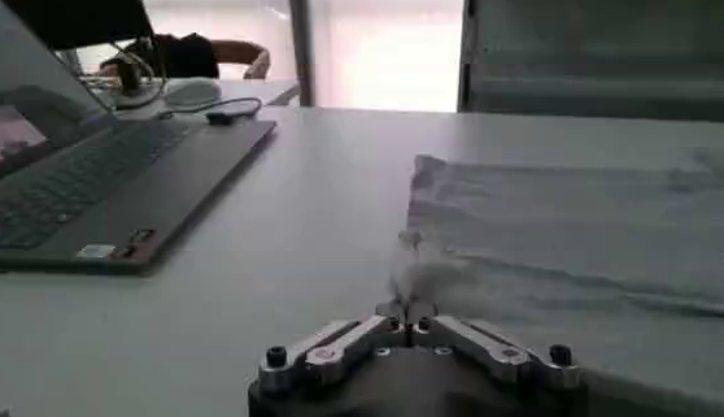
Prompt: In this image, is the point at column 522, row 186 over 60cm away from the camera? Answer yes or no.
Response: No.

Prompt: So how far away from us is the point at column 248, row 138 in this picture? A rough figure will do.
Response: 57cm.

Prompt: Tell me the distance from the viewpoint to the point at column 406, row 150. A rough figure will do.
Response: 56cm.

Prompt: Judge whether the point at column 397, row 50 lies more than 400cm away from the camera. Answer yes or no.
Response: No.

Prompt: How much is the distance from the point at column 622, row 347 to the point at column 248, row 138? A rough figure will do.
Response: 48cm.

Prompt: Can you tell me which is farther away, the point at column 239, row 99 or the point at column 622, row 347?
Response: The point at column 239, row 99.

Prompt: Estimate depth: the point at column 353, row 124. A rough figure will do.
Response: 66cm.

